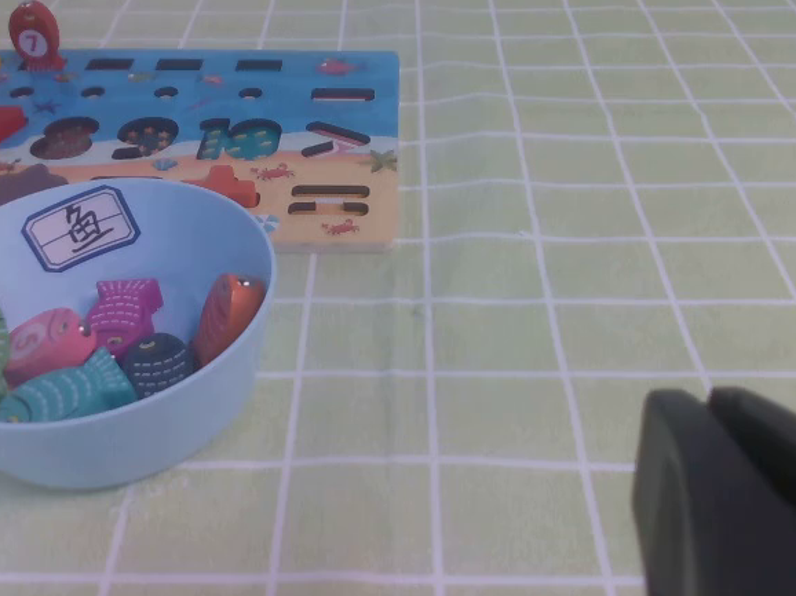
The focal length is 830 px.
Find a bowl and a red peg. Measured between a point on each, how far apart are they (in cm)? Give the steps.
Bowl: pixel (131, 439), depth: about 23.7 cm
Red peg: pixel (35, 35), depth: about 46.1 cm
Difference across the image: about 21.8 cm
Depth difference = 46.1 - 23.7 = 22.4 cm
Total distance = sqrt(difference across the image^2 + depth difference^2) = sqrt(21.8^2 + 22.4^2) = 31.3 cm
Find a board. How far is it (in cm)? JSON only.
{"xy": [365, 116], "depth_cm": 42.8}
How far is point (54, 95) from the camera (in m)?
0.448
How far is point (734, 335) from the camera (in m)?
0.308
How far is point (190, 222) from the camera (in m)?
0.311
